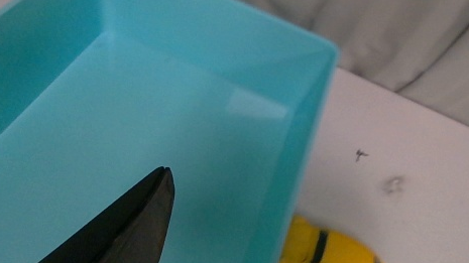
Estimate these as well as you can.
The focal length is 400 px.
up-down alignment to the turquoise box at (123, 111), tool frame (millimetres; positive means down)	141
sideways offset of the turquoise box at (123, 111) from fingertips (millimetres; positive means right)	-169
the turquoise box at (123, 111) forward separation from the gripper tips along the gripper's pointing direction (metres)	0.24
